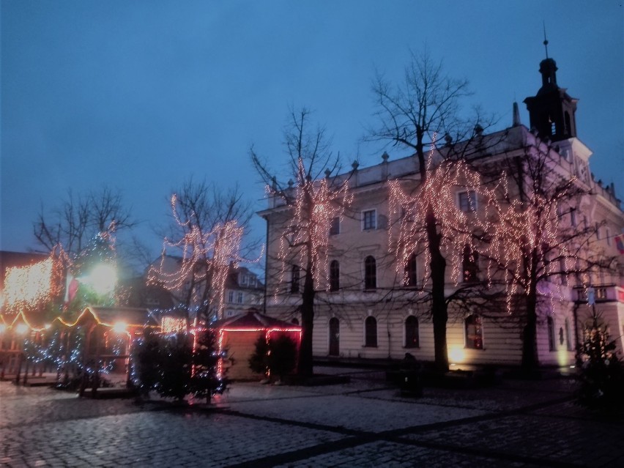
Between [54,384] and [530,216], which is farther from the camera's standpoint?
[530,216]

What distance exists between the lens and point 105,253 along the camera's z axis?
32.1 metres

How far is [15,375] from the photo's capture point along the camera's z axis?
20625mm

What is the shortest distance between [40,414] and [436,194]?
1793 centimetres

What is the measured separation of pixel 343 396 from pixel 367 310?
71.7 feet

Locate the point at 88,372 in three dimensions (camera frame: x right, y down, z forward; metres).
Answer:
(-7.23, 4.49, 16.11)

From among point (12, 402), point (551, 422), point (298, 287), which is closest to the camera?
point (551, 422)

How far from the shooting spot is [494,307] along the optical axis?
25859 mm

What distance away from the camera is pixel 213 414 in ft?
40.2

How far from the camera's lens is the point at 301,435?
9.43 meters

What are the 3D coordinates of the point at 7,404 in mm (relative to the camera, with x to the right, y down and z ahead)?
(-8157, 4574, 13312)

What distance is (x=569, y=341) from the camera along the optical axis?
1390 inches

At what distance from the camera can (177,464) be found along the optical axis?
23.6 ft

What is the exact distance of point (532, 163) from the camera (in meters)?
31.2

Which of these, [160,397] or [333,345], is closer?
[160,397]

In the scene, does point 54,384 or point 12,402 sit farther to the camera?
point 54,384

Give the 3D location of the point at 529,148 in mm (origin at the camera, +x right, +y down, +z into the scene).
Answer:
(13908, -5470, 31703)

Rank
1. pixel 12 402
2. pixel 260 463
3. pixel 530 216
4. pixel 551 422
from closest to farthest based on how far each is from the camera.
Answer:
pixel 260 463 < pixel 551 422 < pixel 12 402 < pixel 530 216

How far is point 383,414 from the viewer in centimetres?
1235

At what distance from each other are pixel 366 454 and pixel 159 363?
7692mm

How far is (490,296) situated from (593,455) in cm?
1685

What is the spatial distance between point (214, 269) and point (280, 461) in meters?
22.2

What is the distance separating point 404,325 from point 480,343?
5665 mm
